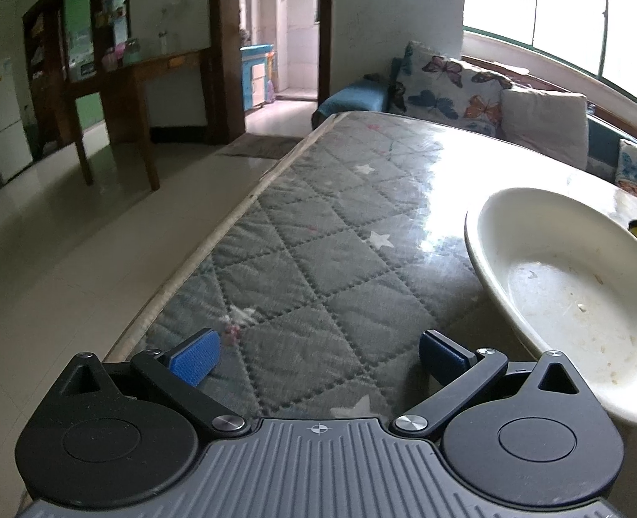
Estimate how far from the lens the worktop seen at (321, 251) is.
22 centimetres
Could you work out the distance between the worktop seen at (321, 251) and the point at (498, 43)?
252 centimetres
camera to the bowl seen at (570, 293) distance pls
18 centimetres
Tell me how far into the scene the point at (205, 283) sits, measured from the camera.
19 centimetres
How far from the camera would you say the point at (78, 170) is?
198 centimetres
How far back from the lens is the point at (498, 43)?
162 centimetres
